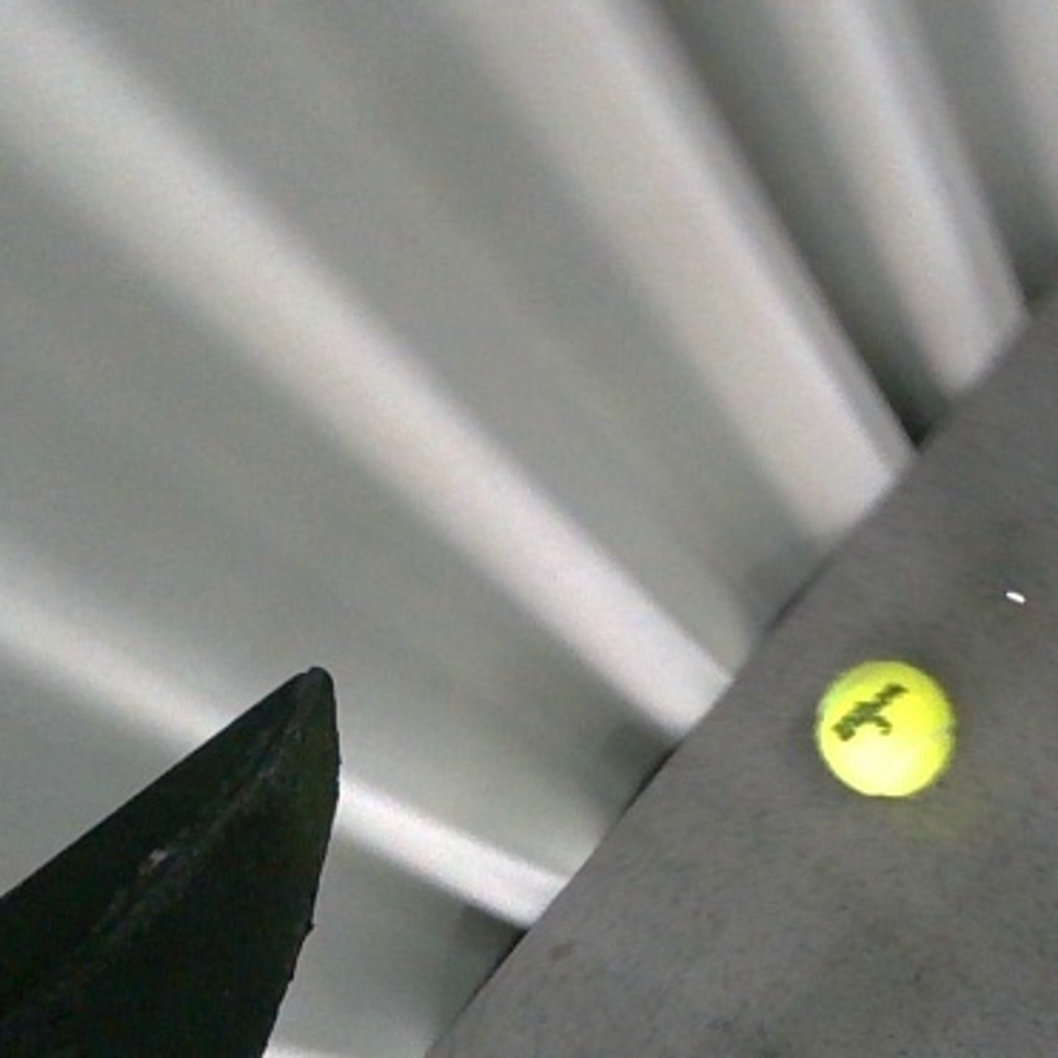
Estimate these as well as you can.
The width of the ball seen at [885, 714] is 7.0 cm.
